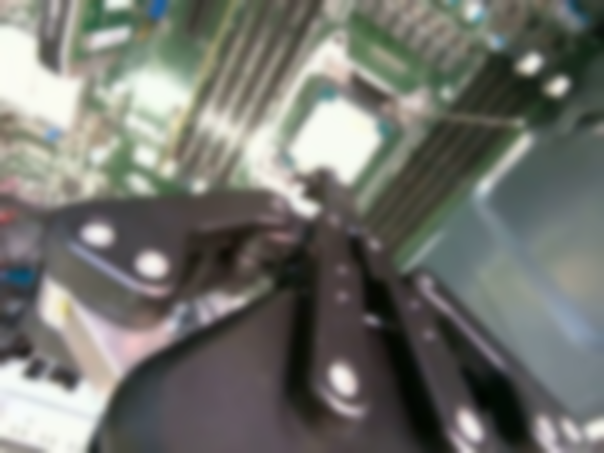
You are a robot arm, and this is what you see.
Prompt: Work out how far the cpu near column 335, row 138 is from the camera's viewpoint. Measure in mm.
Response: Its depth is about 214 millimetres.

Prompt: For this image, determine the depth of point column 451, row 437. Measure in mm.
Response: It's roughly 62 millimetres from the lens.

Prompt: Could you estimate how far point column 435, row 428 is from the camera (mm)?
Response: Approximately 66 millimetres.

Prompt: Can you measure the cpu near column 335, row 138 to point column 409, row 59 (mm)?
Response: Just about 57 millimetres.

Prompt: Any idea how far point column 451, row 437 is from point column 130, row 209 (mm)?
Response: Best guess: 76 millimetres.

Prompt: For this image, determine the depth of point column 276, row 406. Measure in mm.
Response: Somewhere near 62 millimetres.

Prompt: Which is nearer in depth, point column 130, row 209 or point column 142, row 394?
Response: Should be point column 142, row 394.

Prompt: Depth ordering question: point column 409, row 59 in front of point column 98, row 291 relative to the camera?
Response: No

